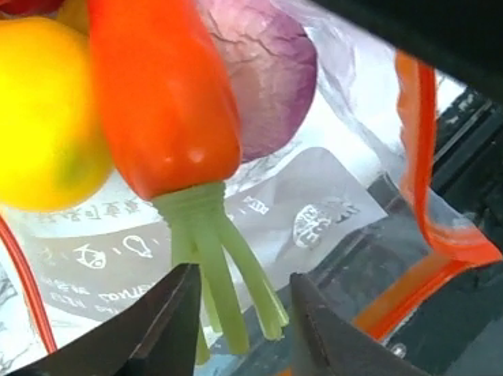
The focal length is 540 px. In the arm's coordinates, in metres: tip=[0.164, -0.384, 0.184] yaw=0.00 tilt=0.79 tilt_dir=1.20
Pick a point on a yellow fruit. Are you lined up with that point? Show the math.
Yellow fruit: at (15, 109)
Where the gripper would land if lowered vertically: (236, 283)
Offset right in the picture ≈ -0.058 m
Offset up in the picture ≈ 0.050 m
Picture right, in the arm's axes = (cos(yaw), sin(yaw)) = (cos(0.00), sin(0.00)) = (1.000, 0.000)
Picture up, in the arm's axes = (-sin(yaw), cos(yaw)) = (0.000, 1.000)
Move = offset right * picture right + offset up * picture up = -0.058 * (1.000, 0.000) + 0.050 * (0.000, 1.000) = (-0.058, 0.050) m
Goal = tip + move = (0.164, -0.384) + (-0.058, 0.050) = (0.106, -0.334) m
Distance to move = sqrt((-0.058)^2 + 0.050^2) = 0.077 m
Lined up (within 0.02 m)? 0.077 >= 0.02, so no
